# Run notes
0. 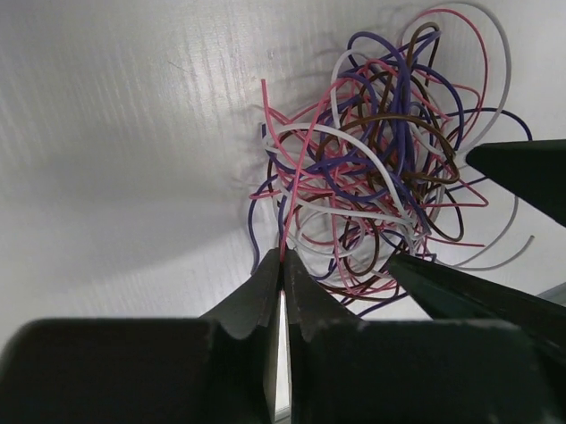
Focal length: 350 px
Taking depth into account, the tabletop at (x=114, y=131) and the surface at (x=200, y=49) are 5 cm apart.
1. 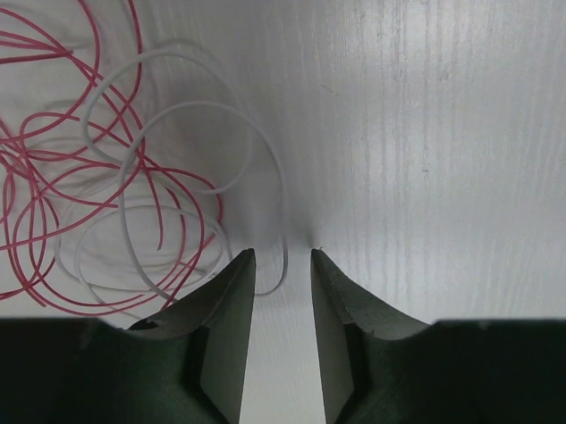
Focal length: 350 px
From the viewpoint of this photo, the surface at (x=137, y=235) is 16 cm away.
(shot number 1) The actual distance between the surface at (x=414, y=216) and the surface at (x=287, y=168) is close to 6 cm.
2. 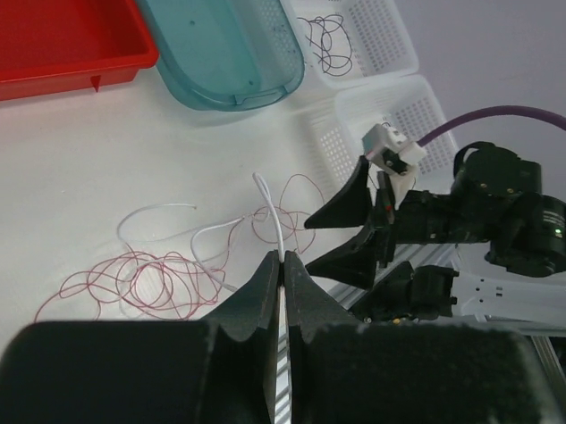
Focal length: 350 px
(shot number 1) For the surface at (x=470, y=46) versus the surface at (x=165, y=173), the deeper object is the surface at (x=165, y=173).
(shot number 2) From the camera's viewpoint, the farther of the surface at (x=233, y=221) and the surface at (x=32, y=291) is the surface at (x=233, y=221).
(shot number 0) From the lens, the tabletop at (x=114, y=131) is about 13 cm away.
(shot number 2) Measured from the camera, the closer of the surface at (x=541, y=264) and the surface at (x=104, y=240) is the surface at (x=541, y=264).
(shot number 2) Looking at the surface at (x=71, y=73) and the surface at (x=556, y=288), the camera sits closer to the surface at (x=71, y=73).
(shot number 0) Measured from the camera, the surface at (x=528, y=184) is 16 cm away.
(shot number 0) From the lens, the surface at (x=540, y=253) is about 27 cm away.
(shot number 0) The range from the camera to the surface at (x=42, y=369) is 3 cm.
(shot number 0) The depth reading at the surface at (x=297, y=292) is 9 cm.
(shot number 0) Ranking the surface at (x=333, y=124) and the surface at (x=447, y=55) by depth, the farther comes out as the surface at (x=447, y=55).
